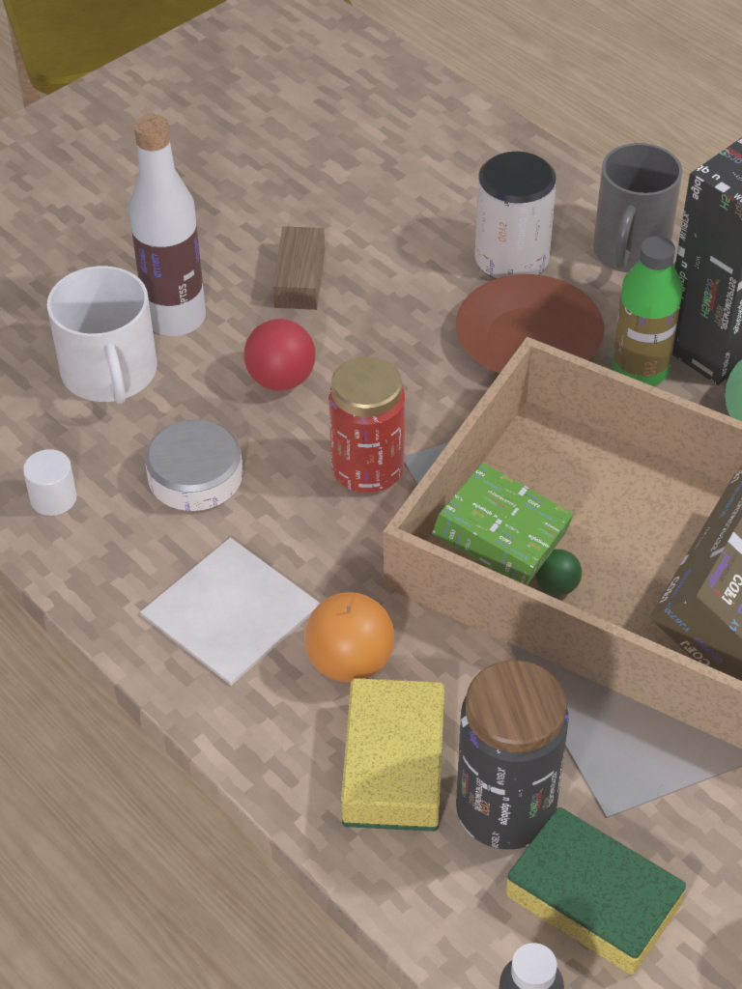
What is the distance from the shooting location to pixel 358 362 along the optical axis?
158.6cm

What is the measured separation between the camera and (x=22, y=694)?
2302 millimetres

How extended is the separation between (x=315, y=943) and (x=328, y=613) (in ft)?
2.403

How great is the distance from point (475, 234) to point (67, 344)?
1.389ft

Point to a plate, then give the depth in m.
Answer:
(527, 314), 1.781 m

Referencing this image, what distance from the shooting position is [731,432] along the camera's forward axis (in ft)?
5.236

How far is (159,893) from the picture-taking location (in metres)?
2.124

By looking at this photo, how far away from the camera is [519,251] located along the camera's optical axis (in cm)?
178.0

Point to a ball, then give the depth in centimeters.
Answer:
(279, 354), 167.5 centimeters

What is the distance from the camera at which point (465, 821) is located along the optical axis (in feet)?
4.622

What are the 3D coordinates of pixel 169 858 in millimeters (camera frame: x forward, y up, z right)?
(2153, -425, -235)

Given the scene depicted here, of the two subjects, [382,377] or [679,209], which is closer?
[382,377]

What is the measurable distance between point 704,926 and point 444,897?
0.194m

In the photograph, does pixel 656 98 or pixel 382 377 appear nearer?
pixel 382 377

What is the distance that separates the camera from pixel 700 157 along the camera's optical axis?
9.698ft

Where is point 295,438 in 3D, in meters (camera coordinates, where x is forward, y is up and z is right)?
(1.685, 0.051, -0.069)

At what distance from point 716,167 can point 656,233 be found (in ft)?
0.642

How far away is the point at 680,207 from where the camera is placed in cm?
288.0

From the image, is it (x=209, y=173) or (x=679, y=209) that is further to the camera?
(x=679, y=209)
